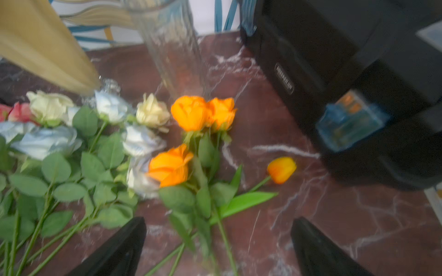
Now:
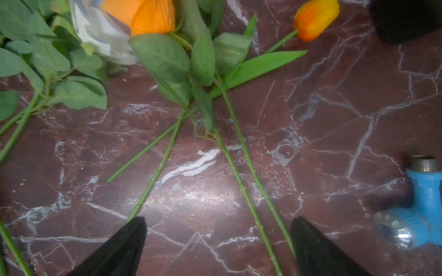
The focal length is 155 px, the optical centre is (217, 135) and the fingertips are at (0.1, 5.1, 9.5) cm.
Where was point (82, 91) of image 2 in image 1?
[116, 215]
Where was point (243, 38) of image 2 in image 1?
[231, 186]
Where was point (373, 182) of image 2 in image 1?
out of view
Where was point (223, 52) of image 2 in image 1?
[218, 194]
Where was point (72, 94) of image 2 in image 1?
[109, 217]
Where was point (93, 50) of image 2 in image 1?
[133, 193]
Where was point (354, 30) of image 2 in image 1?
[314, 174]
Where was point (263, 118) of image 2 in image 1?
[252, 244]
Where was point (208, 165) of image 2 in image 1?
out of view
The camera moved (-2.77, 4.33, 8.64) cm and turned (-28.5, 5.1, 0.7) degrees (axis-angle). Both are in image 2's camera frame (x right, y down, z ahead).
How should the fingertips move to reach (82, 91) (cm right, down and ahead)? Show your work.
Match in image 1: (116, 215)
Lens distortion: small, but non-square pixels can throw off triangulation
Estimated depth ≈ 19.3 cm
Right of the camera ≈ -16.8 cm
Down from the camera ≈ -5.1 cm
Offset = (right, down, depth) − fingertips = (-16.8, -5.1, 19.3) − (0.1, 5.1, 9.5) = (-16.9, -10.2, 9.8) cm
Would the fingertips close on that exact spot? no
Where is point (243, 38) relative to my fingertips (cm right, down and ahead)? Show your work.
Match in image 1: (231, 186)
Lens distortion: small, but non-square pixels can throw off triangulation
Estimated depth ≈ 16.4 cm
Right of the camera ≈ 2.8 cm
Down from the camera ≈ -9.6 cm
Offset = (right, down, depth) − fingertips = (2.8, -9.6, 16.4) − (0.1, 5.1, 9.5) = (2.7, -14.7, 6.9) cm
Would the fingertips close on that exact spot? no
